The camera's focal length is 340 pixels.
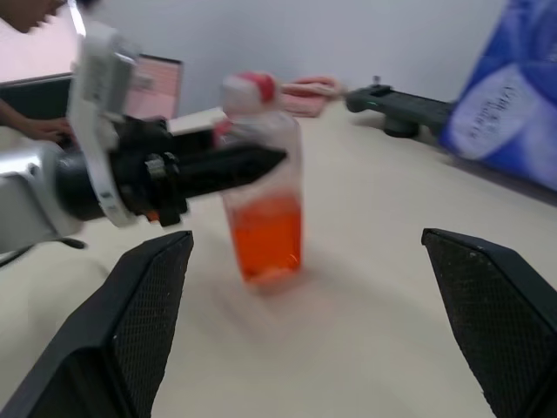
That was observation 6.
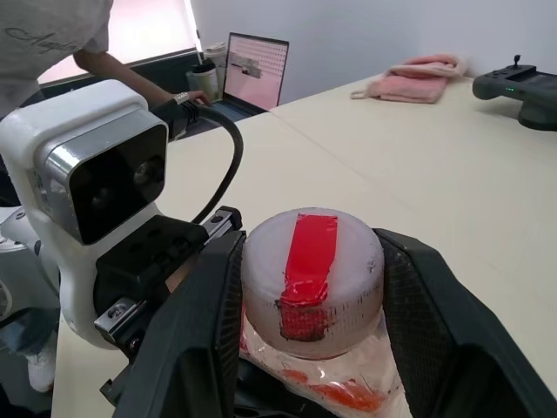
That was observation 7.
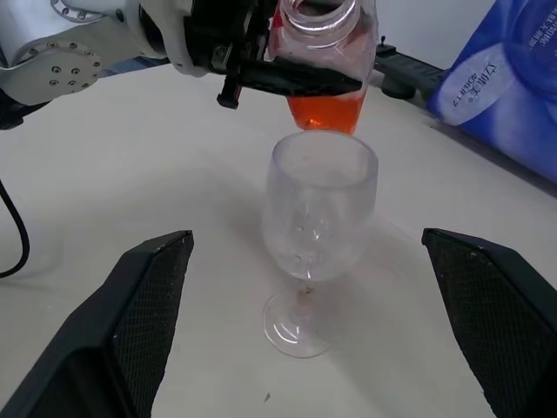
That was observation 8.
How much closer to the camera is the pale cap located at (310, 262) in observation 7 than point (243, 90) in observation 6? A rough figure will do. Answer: 0.13 m
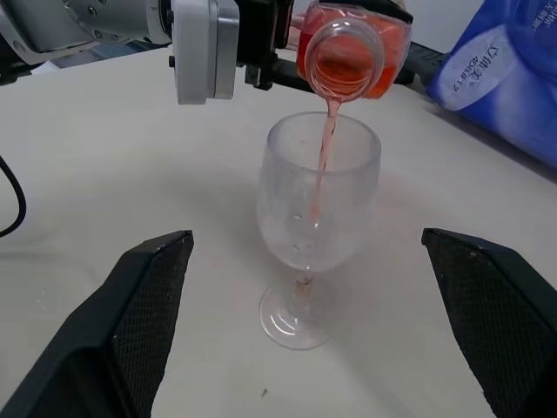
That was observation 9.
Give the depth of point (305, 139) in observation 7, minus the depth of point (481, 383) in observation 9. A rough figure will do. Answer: 0.49 m
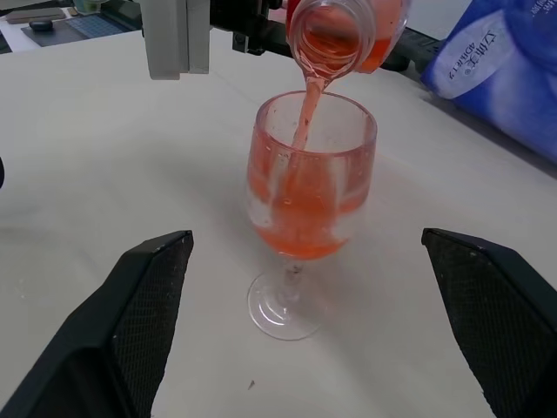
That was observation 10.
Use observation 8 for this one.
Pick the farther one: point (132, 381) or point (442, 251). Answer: Point (442, 251)
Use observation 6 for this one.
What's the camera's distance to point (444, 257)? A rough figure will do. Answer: 0.09 m
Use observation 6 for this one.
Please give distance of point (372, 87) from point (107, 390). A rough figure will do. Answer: 0.65 m
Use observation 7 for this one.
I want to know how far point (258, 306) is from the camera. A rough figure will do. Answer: 0.08 m
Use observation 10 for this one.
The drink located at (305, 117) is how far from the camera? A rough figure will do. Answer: 0.19 m
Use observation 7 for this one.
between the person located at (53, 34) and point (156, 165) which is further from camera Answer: The person located at (53, 34)
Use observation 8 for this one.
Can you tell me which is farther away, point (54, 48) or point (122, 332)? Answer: Point (54, 48)
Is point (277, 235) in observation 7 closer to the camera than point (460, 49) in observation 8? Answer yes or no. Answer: Yes
